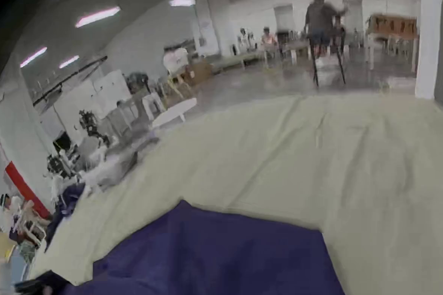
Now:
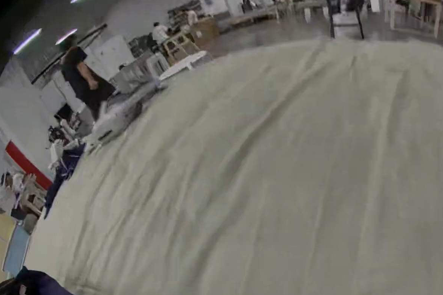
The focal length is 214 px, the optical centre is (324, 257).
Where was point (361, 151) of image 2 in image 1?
[318, 216]
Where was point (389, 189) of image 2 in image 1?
[338, 249]
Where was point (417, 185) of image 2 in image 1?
[362, 243]
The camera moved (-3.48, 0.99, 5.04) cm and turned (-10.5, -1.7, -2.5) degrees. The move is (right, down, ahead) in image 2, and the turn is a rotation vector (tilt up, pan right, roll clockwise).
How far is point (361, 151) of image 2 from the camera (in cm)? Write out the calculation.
Same point in image 1: (318, 216)
Lens distortion: too large to triangulate
Estimated depth ≈ 20.0 cm
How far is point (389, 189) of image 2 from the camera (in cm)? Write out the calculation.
Same point in image 1: (338, 249)
Lens distortion: too large to triangulate
Estimated depth ≈ 18.1 cm
